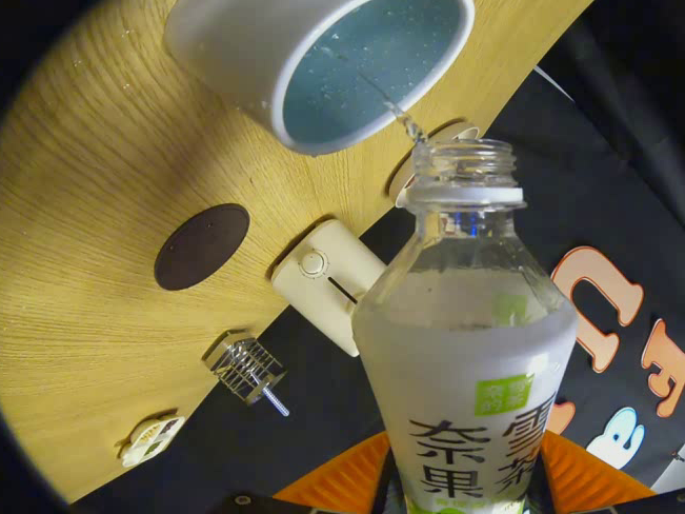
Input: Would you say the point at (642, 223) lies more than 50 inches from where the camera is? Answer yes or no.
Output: no
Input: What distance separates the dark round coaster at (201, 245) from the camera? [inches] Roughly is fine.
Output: approximately 10 inches
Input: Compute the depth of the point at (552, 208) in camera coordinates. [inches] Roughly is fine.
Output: approximately 28 inches
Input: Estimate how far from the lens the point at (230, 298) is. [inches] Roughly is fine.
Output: approximately 16 inches
